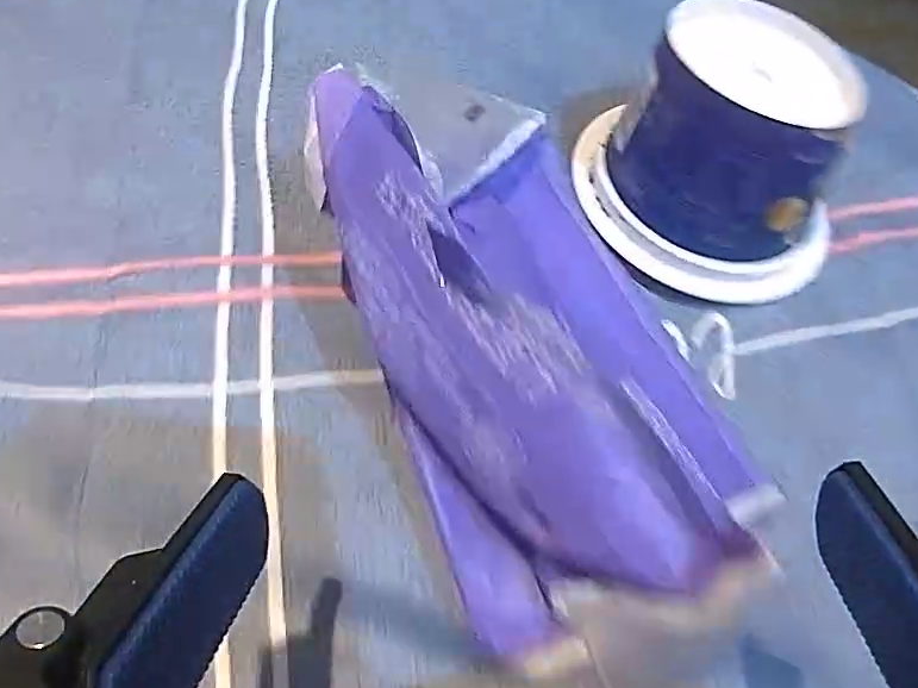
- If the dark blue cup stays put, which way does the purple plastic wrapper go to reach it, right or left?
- Right
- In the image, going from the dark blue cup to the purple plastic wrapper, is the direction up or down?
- Down
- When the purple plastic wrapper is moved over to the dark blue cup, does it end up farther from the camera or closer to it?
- Farther
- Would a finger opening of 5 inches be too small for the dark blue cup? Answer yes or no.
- No
